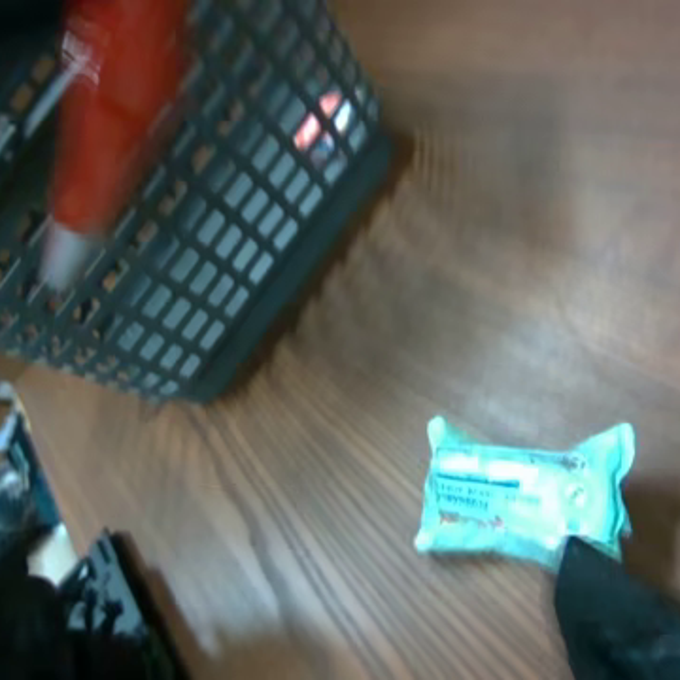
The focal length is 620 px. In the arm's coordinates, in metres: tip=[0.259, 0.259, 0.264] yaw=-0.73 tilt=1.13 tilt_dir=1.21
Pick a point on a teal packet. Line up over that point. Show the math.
Teal packet: pixel (512, 499)
Going straight down, the gripper lands at: (654, 677)
Gap right in the picture ≈ -0.037 m
Gap up in the picture ≈ 0.081 m
Picture right, in the arm's axes = (cos(yaw), sin(yaw)) = (cos(-0.73), sin(-0.73)) = (0.745, -0.667)
Picture up, in the arm's axes = (-sin(yaw), cos(yaw)) = (0.667, 0.745)
Move = gap right × picture right + gap up × picture up = -0.037 × (0.745, -0.667) + 0.081 × (0.667, 0.745) = (0.026, 0.085) m
New position = tip + move = (0.259, 0.259) + (0.026, 0.085) = (0.285, 0.344) m
Length of the move = √(0.026² + 0.085²) = 0.089 m
Already lined up (within 0.02 m)? 0.089 ≥ 0.02, so no
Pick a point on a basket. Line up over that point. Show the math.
Basket: pixel (272, 161)
Going straight down, the gripper lands at: (654, 677)
Gap right in the picture ≈ -0.158 m
Gap up in the picture ≈ 0.364 m
Picture right, in the arm's axes = (cos(yaw), sin(yaw)) = (cos(-0.73), sin(-0.73)) = (0.745, -0.667)
Picture up, in the arm's axes = (-sin(yaw), cos(yaw)) = (0.667, 0.745)
Move = gap right × picture right + gap up × picture up = -0.158 × (0.745, -0.667) + 0.364 × (0.667, 0.745) = (0.125, 0.377) m
New position = tip + move = (0.259, 0.259) + (0.125, 0.377) = (0.384, 0.636) m
Length of the move = √(0.125² + 0.377²) = 0.397 m
Already lined up (within 0.02 m)? 0.397 ≥ 0.02, so no
